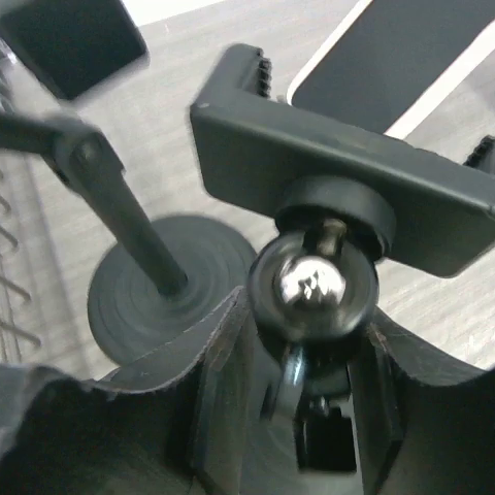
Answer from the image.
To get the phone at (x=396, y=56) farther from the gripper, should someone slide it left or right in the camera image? right
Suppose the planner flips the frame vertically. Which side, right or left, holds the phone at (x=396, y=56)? right
